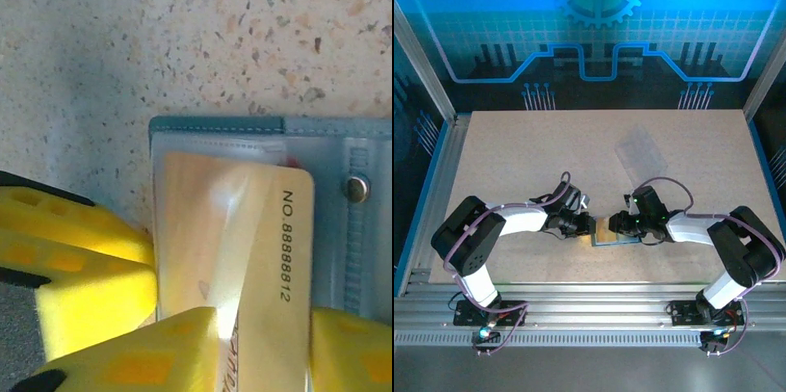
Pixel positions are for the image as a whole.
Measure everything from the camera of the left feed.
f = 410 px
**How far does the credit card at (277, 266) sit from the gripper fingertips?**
14 millimeters

